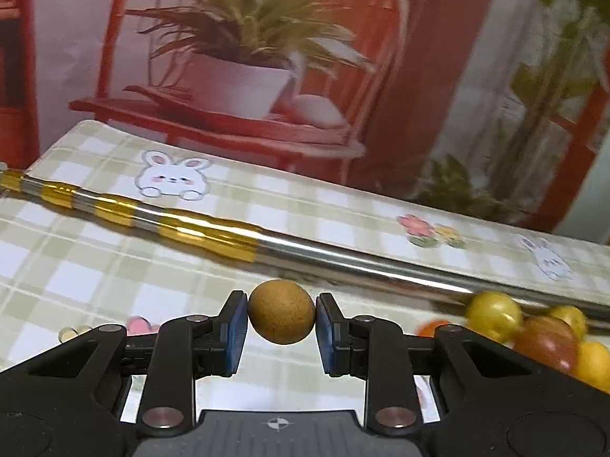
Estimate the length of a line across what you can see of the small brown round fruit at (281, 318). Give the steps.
Physical size ≈ 2.6 cm
Edge pixels: (281, 279), (281, 344)
Size in the image = 344 - 279 = 65 px
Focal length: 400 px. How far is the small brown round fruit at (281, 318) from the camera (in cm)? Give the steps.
Distance from the camera = focal length × physical size / size in the image = 400 × 2.6 / 65 = 16.0 cm
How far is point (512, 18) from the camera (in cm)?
47.7
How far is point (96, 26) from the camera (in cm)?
47.6
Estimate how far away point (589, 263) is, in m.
0.439
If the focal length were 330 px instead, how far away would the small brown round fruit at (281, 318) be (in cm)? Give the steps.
Distance from the camera = focal length × physical size / size in the image = 330 × 2.6 / 65 = 13.2 cm
